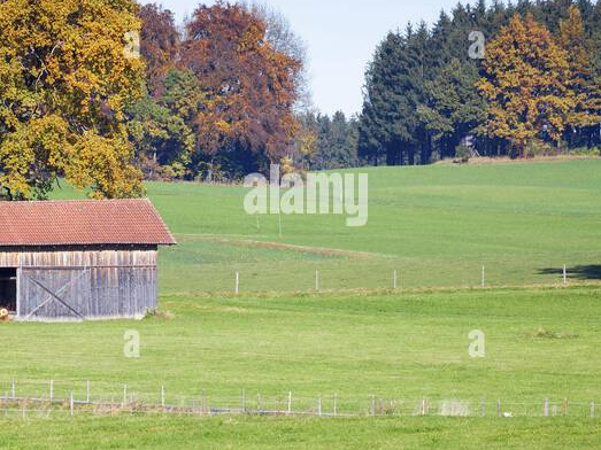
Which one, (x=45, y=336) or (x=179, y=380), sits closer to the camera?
(x=179, y=380)

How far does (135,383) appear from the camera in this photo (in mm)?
54661

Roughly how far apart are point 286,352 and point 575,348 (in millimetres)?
11882

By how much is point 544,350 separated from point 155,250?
22.0 metres

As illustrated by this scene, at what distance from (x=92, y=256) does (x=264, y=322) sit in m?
9.25

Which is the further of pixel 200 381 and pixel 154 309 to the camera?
pixel 154 309

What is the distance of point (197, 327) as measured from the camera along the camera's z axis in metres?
74.4

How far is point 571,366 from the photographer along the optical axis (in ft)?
197

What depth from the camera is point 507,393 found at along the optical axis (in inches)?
2091

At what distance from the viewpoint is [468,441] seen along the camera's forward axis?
144ft

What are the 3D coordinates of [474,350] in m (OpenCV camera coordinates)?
(7.03, 5.10, 64.78)

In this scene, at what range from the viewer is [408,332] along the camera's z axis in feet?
235

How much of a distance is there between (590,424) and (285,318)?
3312 cm

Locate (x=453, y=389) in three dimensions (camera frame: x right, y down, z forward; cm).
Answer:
(514, 555, 5384)

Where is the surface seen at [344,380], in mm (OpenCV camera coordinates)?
(1536, 5481, 56294)

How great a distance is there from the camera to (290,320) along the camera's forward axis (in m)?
76.9

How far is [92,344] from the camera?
67647 mm

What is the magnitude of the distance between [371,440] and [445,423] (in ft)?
11.5

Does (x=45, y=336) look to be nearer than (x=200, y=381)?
No

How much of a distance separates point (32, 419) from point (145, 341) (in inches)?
874

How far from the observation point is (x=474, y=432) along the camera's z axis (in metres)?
45.2
